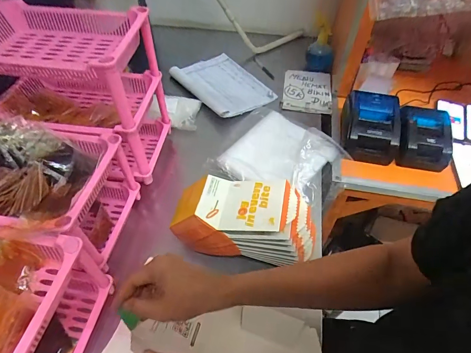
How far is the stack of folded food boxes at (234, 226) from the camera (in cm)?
57.2
